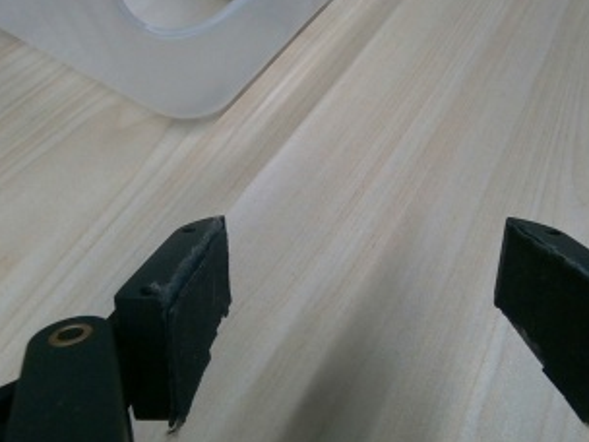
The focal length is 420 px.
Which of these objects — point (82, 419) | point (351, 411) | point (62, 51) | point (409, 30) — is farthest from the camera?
point (409, 30)

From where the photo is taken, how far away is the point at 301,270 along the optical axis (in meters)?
0.15

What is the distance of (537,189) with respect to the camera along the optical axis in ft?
0.55

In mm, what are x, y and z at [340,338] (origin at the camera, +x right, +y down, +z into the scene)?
(15, 39, 139)

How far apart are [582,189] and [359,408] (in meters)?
0.13

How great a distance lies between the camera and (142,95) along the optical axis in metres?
0.17

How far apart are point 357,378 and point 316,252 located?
45 millimetres

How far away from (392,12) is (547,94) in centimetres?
9.0

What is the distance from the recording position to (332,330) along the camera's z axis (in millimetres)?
140

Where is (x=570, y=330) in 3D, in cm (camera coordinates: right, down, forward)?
(5.0, 2.0, 7.2)

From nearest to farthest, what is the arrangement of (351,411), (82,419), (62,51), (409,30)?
(82,419) < (351,411) < (62,51) < (409,30)

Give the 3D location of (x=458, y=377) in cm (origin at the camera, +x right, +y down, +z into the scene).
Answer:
(5.4, 5.1, 13.3)

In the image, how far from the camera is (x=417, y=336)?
14.0 centimetres

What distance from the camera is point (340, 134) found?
18.0 centimetres

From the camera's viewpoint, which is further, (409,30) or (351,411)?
(409,30)

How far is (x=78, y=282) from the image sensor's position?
147 millimetres

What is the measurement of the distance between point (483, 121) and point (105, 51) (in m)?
0.16

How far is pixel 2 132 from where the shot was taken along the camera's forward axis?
17.6cm

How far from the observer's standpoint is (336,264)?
0.15m

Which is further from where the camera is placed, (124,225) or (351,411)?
(124,225)

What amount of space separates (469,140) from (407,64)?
5.1 cm

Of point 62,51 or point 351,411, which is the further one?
point 62,51
